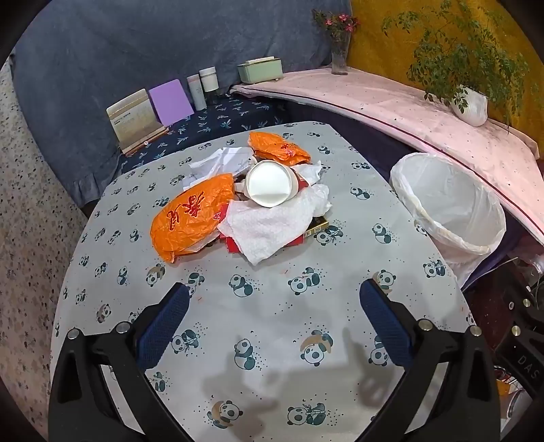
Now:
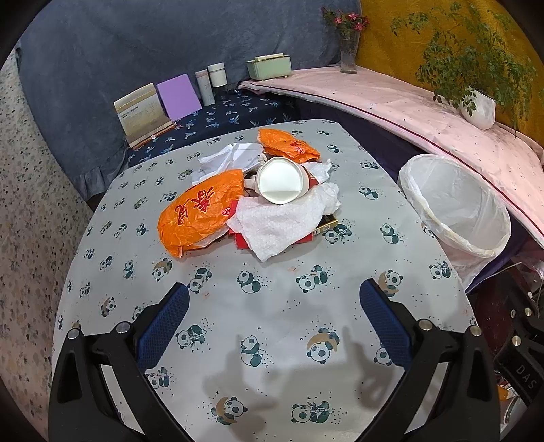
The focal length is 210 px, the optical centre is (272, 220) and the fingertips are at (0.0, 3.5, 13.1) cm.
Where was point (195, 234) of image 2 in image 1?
[187, 239]
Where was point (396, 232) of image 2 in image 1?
[388, 231]
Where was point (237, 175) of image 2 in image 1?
[227, 179]
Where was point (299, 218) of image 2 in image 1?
[289, 221]
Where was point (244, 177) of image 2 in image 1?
[235, 181]
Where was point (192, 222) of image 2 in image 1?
[183, 227]
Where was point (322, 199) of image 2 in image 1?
[312, 201]
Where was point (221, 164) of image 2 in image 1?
[212, 169]
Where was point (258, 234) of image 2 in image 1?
[249, 238]
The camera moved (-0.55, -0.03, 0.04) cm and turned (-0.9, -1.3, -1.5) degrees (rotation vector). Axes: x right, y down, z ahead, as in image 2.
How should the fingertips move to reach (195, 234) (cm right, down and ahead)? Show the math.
In image 1: (187, 239)
Lens distortion: small
With the camera's turn undone = (187, 239) rotated by (0.9, 1.3, 1.5) degrees = (192, 233)
Parallax in x = 192 − 195 = -3 px, too small to triangulate
Estimated depth ≈ 24.9 cm
Right of the camera ≈ -9.6 cm
Down from the camera ≈ 1.7 cm
Offset = (right, down, depth) − fingertips = (-9.6, 1.7, 24.9) − (0.0, 3.5, 13.1) = (-9.6, -1.8, 11.8) cm
Between the fingers? no
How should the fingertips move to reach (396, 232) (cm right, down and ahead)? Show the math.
In image 1: (388, 231)
Lens distortion: too large to triangulate
Estimated depth ≈ 24.4 cm
Right of the camera ≈ 16.4 cm
Down from the camera ≈ 1.5 cm
Offset = (right, down, depth) − fingertips = (16.4, 1.5, 24.4) − (0.0, 3.5, 13.1) = (16.4, -2.0, 11.3) cm
Between the fingers? no
